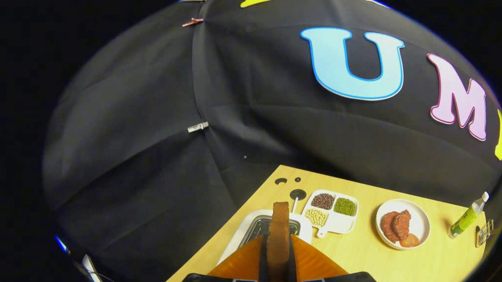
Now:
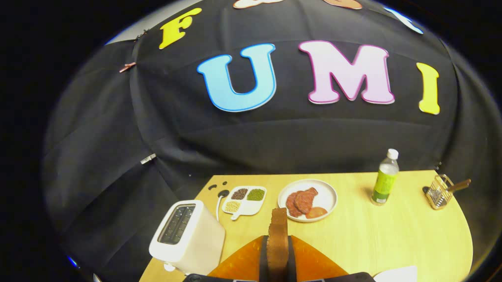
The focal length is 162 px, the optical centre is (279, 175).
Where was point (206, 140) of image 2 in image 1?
[288, 121]
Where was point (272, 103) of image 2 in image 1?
[391, 101]
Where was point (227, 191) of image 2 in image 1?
[302, 192]
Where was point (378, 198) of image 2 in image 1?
[456, 232]
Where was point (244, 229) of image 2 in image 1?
[331, 251]
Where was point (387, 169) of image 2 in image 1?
[475, 208]
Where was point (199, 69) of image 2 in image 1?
[303, 34]
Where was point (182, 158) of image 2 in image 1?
[244, 135]
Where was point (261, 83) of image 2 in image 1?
[386, 74]
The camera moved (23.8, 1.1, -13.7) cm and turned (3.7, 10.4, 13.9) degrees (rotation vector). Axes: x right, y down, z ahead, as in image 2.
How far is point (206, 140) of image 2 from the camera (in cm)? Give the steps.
Match in image 1: (288, 121)
Lens distortion: too large to triangulate
Estimated depth ≈ 73.6 cm
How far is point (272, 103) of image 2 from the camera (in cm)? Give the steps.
Match in image 1: (391, 101)
Lens distortion: too large to triangulate
Estimated depth ≈ 57.1 cm
